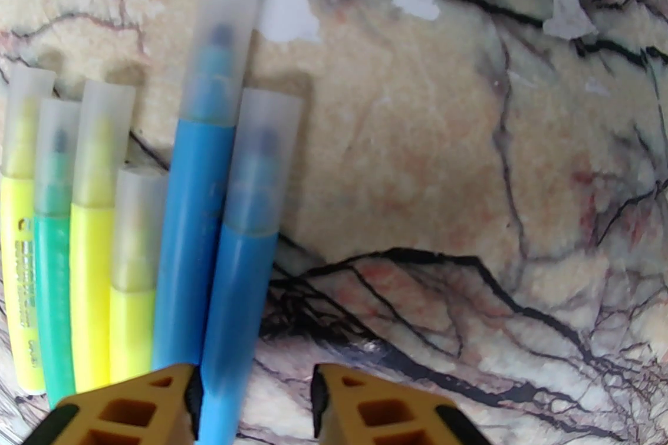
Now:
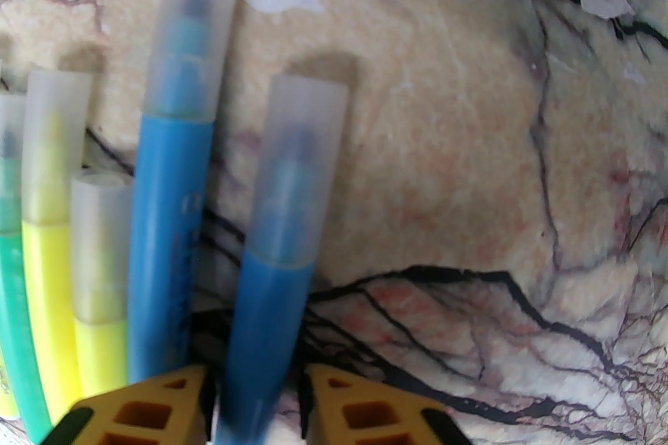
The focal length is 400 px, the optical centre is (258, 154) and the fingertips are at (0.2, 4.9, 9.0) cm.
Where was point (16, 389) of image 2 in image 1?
[46, 362]
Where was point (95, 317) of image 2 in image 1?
[130, 286]
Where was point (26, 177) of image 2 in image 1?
[78, 168]
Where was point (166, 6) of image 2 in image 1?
[198, 35]
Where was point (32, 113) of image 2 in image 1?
[86, 116]
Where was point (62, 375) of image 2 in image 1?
[92, 346]
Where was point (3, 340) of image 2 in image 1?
[40, 313]
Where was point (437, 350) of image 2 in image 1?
[418, 325]
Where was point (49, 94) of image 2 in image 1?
[101, 101]
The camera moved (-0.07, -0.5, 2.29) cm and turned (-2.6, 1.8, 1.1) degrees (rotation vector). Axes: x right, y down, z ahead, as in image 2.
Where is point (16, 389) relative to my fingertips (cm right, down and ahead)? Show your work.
Match in image 1: (46, 362)
Lens distortion: too large to triangulate
Estimated depth ≈ 9.4 cm
Right of the camera ≈ -8.1 cm
Down from the camera ≈ 7.9 cm
From the fingertips = (right, down, depth) − fingertips = (-8.1, 7.9, 9.4) − (0.2, 4.9, 9.0) = (-8.3, 3.0, 0.4) cm
Would the fingertips close on that exact spot? no
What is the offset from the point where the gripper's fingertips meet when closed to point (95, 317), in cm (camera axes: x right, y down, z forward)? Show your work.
Match in image 1: (130, 286)
Lens distortion: too large to triangulate
Estimated depth ≈ 8.3 cm
Right of the camera ≈ -3.9 cm
Down from the camera ≈ 3.9 cm
From the fingertips = (right, down, depth) − fingertips = (-3.9, 3.9, 8.3) − (0.2, 4.9, 9.0) = (-4.1, -1.0, -0.7) cm
Would the fingertips close on that exact spot? maybe
